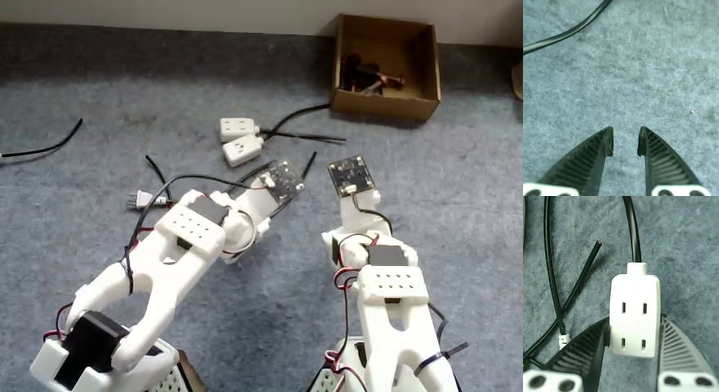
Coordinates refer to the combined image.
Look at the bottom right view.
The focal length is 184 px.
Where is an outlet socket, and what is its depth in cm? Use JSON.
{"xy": [634, 300], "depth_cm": 10.6}
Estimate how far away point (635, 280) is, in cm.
10.6
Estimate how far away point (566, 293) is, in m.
0.154
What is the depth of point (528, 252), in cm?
15.5
